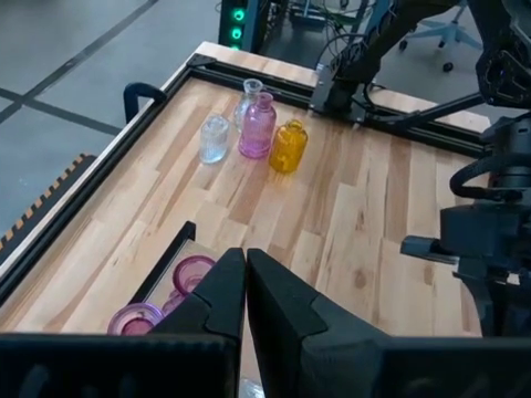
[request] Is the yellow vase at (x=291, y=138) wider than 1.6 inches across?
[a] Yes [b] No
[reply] [a]
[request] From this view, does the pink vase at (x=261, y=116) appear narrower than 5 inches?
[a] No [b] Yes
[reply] [b]
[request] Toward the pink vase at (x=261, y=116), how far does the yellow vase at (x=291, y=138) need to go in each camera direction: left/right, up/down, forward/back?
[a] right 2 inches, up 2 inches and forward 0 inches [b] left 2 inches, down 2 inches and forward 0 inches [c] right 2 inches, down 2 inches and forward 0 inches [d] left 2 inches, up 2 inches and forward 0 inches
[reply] [d]
